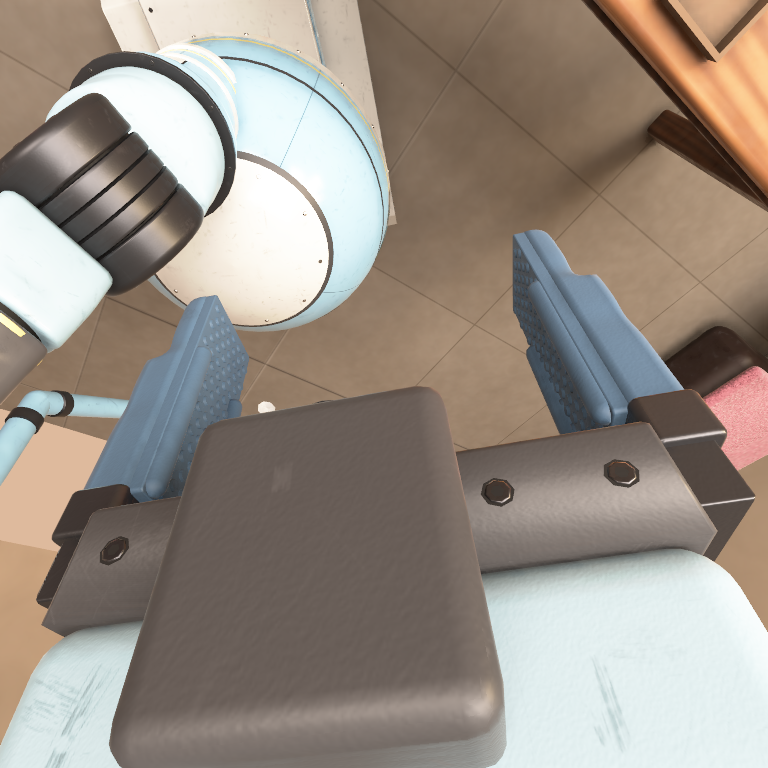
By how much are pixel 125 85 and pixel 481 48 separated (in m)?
1.07

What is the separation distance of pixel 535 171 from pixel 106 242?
4.424 feet

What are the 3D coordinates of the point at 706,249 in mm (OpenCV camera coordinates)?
(1139, -475, 1642)

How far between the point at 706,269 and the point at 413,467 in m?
2.07

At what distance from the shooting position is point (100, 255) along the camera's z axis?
40.7cm

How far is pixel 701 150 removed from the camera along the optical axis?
1154 mm

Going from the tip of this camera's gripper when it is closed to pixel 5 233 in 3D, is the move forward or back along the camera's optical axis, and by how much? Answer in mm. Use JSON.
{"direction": "forward", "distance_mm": 186}

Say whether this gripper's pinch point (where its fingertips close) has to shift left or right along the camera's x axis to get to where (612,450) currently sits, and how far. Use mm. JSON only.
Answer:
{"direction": "right", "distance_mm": 39}

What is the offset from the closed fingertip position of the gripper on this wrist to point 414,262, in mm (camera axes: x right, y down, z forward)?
(111, -393, 1454)

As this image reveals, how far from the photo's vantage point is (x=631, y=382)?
0.09 m

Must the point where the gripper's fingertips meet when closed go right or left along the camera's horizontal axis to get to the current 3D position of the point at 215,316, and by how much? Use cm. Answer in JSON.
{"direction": "left", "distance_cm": 4.8}

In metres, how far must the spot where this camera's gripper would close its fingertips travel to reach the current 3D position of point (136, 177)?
0.35

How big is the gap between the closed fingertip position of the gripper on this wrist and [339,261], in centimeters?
69.4

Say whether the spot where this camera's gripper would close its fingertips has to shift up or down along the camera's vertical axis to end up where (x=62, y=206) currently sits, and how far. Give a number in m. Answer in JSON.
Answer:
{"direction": "up", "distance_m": 0.116}

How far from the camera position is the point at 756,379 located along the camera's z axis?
167.8cm

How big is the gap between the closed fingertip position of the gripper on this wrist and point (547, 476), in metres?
0.10

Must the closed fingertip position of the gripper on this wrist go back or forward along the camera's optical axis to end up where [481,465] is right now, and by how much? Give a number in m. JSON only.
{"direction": "back", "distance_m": 0.083}

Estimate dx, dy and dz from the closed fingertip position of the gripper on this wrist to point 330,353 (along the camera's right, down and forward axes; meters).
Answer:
(-0.210, -0.095, 1.710)

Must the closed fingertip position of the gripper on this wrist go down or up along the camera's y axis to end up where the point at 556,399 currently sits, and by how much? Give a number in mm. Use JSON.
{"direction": "down", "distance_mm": 32}

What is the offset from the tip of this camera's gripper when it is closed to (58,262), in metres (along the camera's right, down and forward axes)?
(-0.255, -0.069, 0.216)
